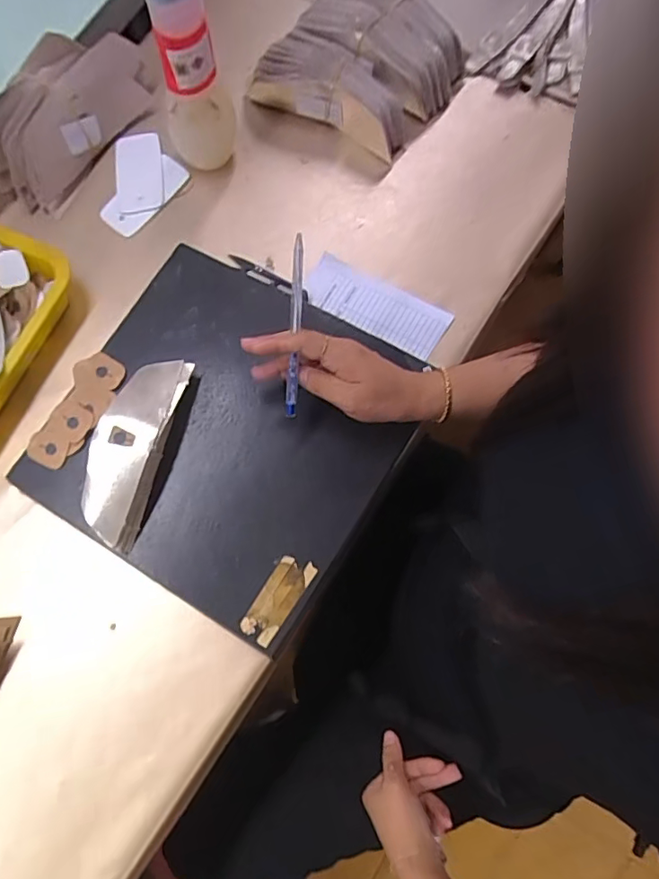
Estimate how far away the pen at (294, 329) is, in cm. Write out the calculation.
Edge pixels: (299, 233), (290, 418)
Actual size parallel to the image plane ≈ 15.4 cm
Apparent size = √((299 − 290)² + (418 − 233)²) = 185 px
Focal length ≈ 530 px
Distance = focal length × actual size / apparent size = 530 × 15.4 / 185 = 44.1 cm
